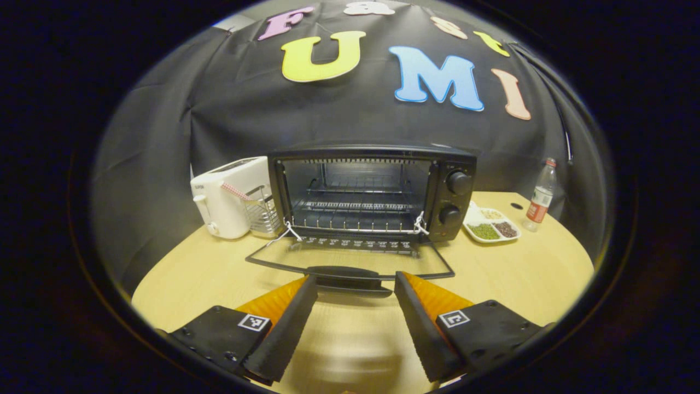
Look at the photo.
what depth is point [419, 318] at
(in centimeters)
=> About 7.2 cm.
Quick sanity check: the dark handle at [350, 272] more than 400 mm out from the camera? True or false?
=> False.
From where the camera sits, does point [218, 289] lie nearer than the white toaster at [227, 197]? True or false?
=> True.
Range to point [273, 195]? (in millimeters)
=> About 311 mm.
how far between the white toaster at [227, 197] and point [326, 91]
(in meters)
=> About 0.484 m.
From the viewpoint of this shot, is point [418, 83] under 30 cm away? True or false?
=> False.
